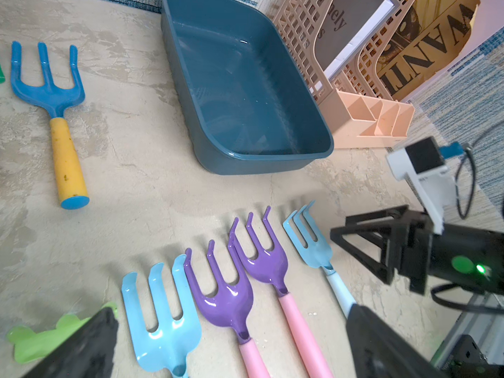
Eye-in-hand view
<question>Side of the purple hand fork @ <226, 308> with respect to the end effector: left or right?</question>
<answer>Left</answer>
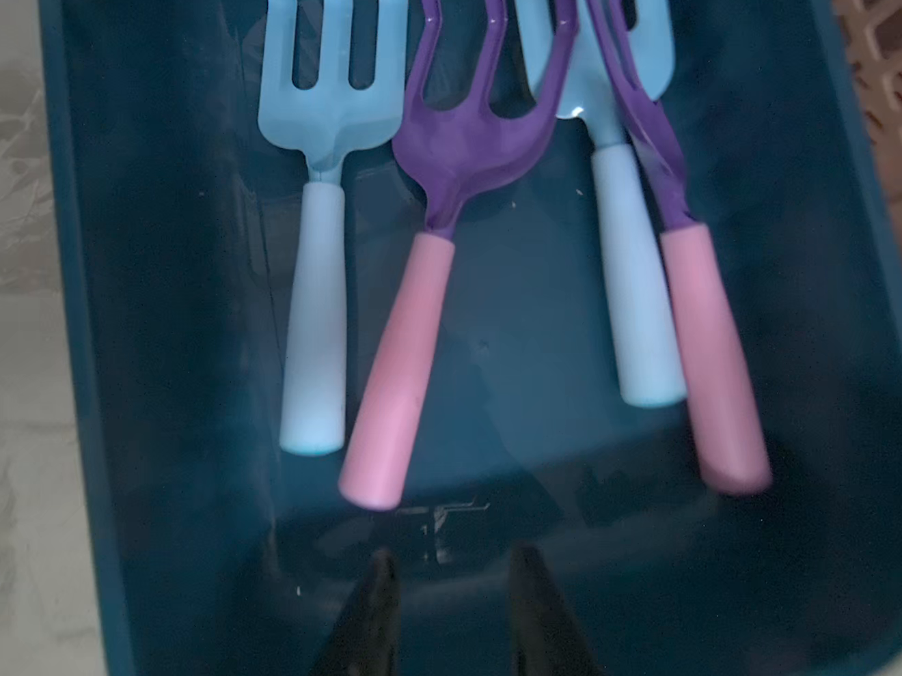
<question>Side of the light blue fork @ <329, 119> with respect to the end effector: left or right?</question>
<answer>Left</answer>
